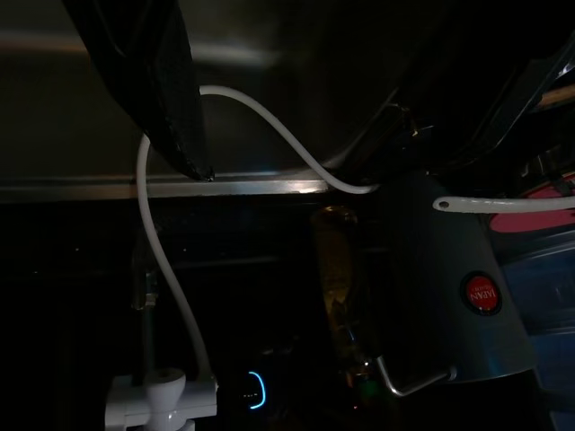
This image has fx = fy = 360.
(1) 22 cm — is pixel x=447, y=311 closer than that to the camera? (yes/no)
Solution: No.
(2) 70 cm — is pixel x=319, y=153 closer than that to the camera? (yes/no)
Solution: Yes.
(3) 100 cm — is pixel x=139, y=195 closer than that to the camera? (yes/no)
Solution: Yes.
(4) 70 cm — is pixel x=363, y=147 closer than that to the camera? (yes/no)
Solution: Yes.
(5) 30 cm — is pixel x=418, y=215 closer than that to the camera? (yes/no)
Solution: No.
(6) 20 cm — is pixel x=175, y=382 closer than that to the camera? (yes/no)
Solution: No.
